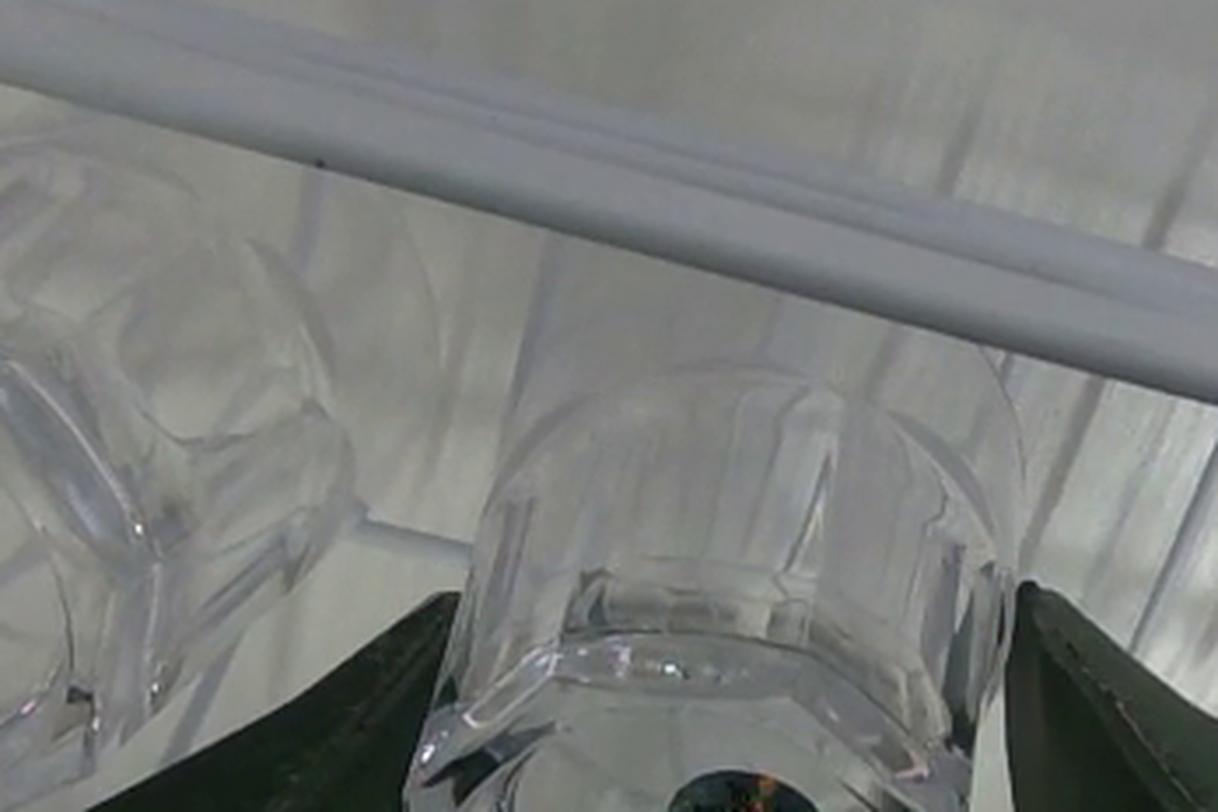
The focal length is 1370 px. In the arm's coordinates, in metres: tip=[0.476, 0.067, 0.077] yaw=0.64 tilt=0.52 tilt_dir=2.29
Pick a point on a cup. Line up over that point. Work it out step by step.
Cup: at (698, 757)
Spot straight below the gripper: (744, 629)
Error right in the image ≈ -0.002 m
Error up in the image ≈ 0.008 m (measured parallel to the ground, though from here the point appears below the landing spot)
Image right, in the arm's axes = (cos(yaw), sin(yaw)) = (cos(0.64), sin(0.64)) = (0.802, 0.597)
Image up, in the arm's axes = (-sin(yaw), cos(yaw)) = (-0.597, 0.802)
Move = error right · image right + error up · image up = -0.002 · (0.802, 0.597) + 0.008 · (-0.597, 0.802) = (-0.006, 0.005) m
Target = tip + move = (0.476, 0.067) + (-0.006, 0.005) = (0.470, 0.072) m
Length of the move = √((-0.006)² + 0.005²) = 0.008 m
Already lined up (within 0.02 m)? 0.008 < 0.02, so yes
